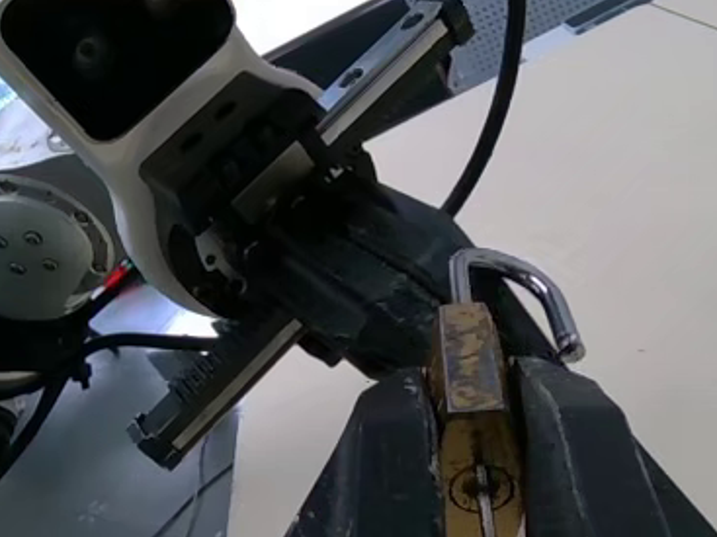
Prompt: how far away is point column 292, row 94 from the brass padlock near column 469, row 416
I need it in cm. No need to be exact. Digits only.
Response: 11

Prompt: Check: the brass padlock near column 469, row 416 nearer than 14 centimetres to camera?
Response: Yes

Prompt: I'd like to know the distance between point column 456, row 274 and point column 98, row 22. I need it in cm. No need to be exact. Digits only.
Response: 8

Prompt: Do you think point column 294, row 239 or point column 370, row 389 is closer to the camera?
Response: point column 370, row 389

